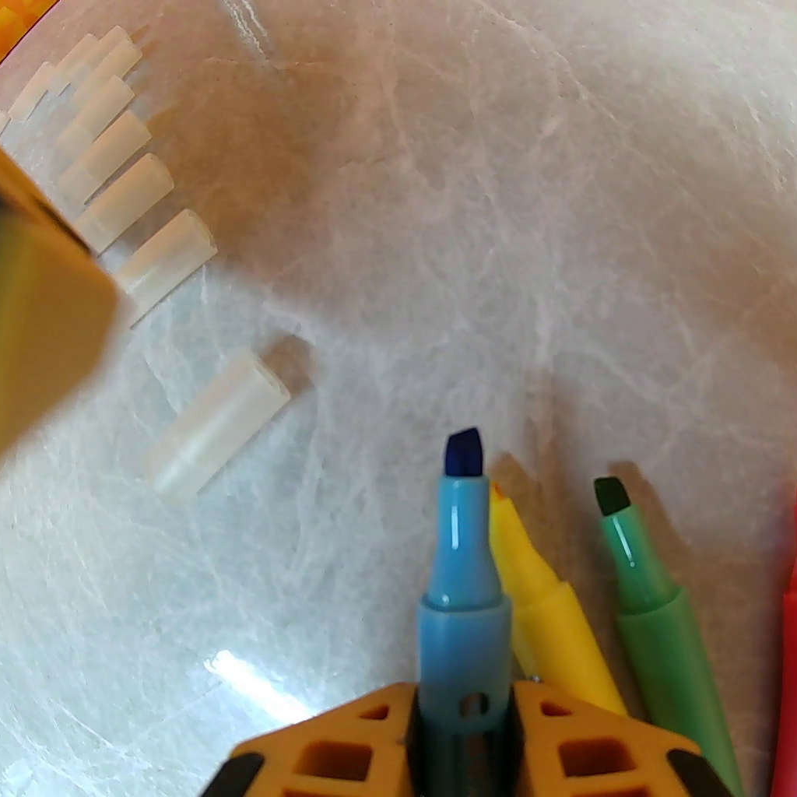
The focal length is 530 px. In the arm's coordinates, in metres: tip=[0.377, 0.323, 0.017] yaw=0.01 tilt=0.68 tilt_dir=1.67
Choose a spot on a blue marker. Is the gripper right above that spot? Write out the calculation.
Blue marker: pixel (460, 575)
Spot straight below the gripper: (460, 687)
Offset right in the image ≈ 0.001 m
Offset up in the image ≈ 0.024 m
Image right, in the arm's axes = (cos(yaw), sin(yaw)) = (cos(0.01), sin(0.01)) = (1.000, 0.010)
Image up, in the arm's axes = (-sin(yaw), cos(yaw)) = (-0.010, 1.000)
Move = offset right · image right + offset up · image up = 0.001 · (1.000, 0.010) + 0.024 · (-0.010, 1.000) = (0.001, 0.024) m
New position = tip + move = (0.377, 0.323) + (0.001, 0.024) = (0.378, 0.347) m
Length of the move = √(0.001² + 0.024²) = 0.024 m
Lined up (within 0.02 m)? 0.024 ≥ 0.02, so no
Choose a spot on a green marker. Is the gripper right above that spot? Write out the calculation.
Green marker: pixel (648, 591)
Spot straight below the gripper: (460, 687)
Offset right in the image ≈ 0.035 m
Offset up in the image ≈ 0.018 m
Image right, in the arm's axes = (cos(yaw), sin(yaw)) = (cos(0.01), sin(0.01)) = (1.000, 0.010)
Image up, in the arm's axes = (-sin(yaw), cos(yaw)) = (-0.010, 1.000)
Move = offset right · image right + offset up · image up = 0.035 · (1.000, 0.010) + 0.018 · (-0.010, 1.000) = (0.035, 0.018) m
New position = tip + move = (0.377, 0.323) + (0.035, 0.018) = (0.412, 0.341) m
Length of the move = √(0.035² + 0.018²) = 0.039 m
Lined up (within 0.02 m)? 0.039 ≥ 0.02, so no
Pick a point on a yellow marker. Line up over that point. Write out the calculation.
Yellow marker: pixel (546, 599)
Spot straight below the gripper: (460, 687)
Offset right in the image ≈ 0.016 m
Offset up in the image ≈ 0.017 m
Image right, in the arm's axes = (cos(yaw), sin(yaw)) = (cos(0.01), sin(0.01)) = (1.000, 0.010)
Image up, in the arm's axes = (-sin(yaw), cos(yaw)) = (-0.010, 1.000)
Move = offset right · image right + offset up · image up = 0.016 · (1.000, 0.010) + 0.017 · (-0.010, 1.000) = (0.016, 0.017) m
New position = tip + move = (0.377, 0.323) + (0.016, 0.017) = (0.393, 0.340) m
Length of the move = √(0.016² + 0.017²) = 0.023 m
Lined up already (within 0.02 m)? 0.023 ≥ 0.02, so no
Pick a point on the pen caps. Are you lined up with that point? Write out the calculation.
Pen caps: pixel (123, 183)
Spot straight below the gripper: (460, 687)
Offset right in the image ≈ -0.105 m
Offset up in the image ≈ 0.131 m
Image right, in the arm's axes = (cos(yaw), sin(yaw)) = (cos(0.01), sin(0.01)) = (1.000, 0.010)
Image up, in the arm's axes = (-sin(yaw), cos(yaw)) = (-0.010, 1.000)
Move = offset right · image right + offset up · image up = -0.105 · (1.000, 0.010) + 0.131 · (-0.010, 1.000) = (-0.106, 0.130) m
New position = tip + move = (0.377, 0.323) + (-0.106, 0.130) = (0.271, 0.453) m
Length of the move = √((-0.106)² + 0.130²) = 0.168 m
Lined up (within 0.02 m)? 0.168 ≥ 0.02, so no
